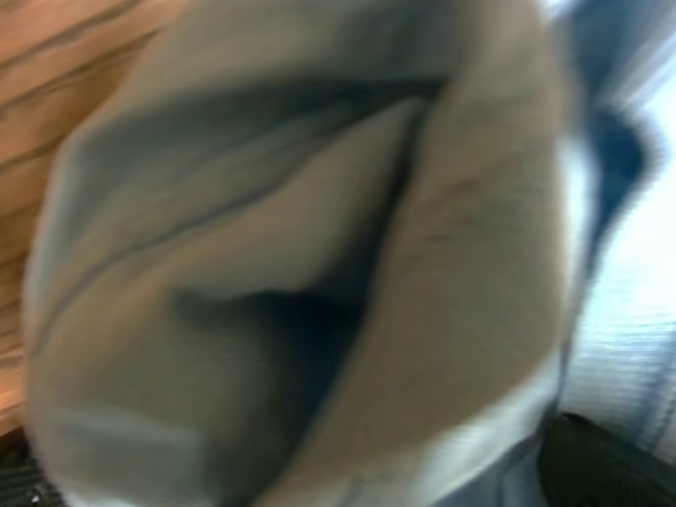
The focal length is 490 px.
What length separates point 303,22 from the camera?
0.287 feet

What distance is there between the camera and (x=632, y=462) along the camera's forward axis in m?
0.073

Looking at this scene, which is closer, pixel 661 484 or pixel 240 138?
pixel 661 484

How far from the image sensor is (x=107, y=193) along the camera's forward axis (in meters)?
0.089

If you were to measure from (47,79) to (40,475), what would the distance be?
0.232 feet

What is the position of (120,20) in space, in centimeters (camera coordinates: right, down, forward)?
(-4.0, -4.3, 8.8)

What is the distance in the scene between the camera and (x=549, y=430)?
0.095 metres

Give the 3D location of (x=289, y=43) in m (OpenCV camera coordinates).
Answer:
(-0.009, -0.037, 0.088)

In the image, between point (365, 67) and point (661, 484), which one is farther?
point (365, 67)

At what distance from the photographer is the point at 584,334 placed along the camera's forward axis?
0.312 feet

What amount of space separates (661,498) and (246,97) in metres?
0.087

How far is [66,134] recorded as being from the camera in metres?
0.093

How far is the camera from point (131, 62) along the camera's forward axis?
91 millimetres

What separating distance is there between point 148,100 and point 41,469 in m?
0.066

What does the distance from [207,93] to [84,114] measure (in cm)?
2.6

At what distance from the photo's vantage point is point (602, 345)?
3.76 inches

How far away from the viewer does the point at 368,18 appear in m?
0.087

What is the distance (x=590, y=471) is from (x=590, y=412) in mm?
18

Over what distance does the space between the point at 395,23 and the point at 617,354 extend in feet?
0.242

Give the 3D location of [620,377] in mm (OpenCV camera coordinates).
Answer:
(54, 24, 97)
